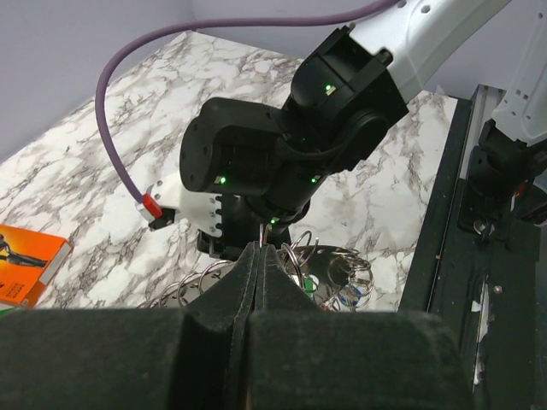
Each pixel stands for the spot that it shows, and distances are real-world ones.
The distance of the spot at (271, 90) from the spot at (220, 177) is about 21 inches.
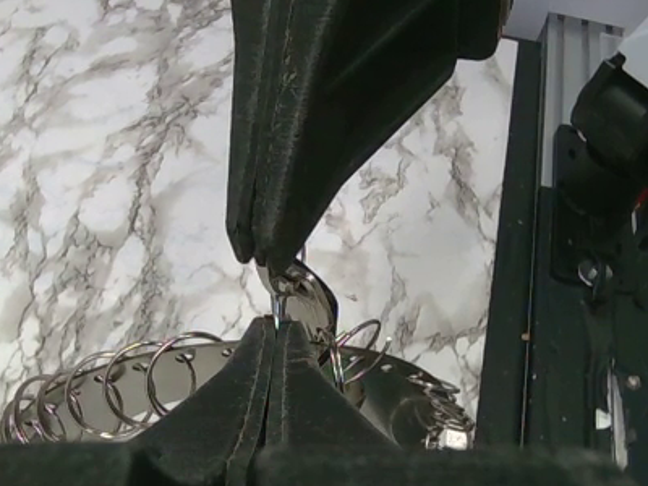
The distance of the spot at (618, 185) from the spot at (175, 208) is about 15 inches.
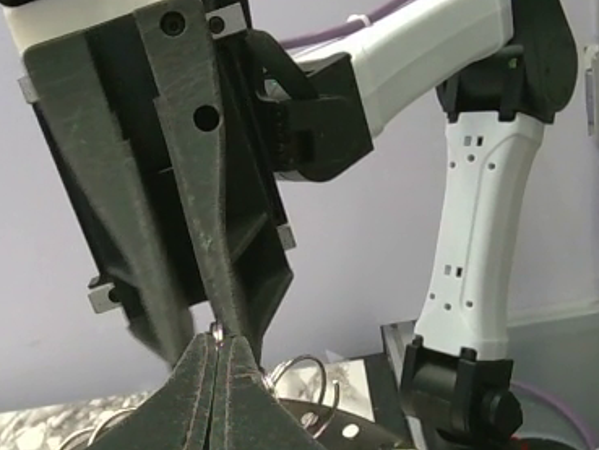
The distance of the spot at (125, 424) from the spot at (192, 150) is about 4 inches.
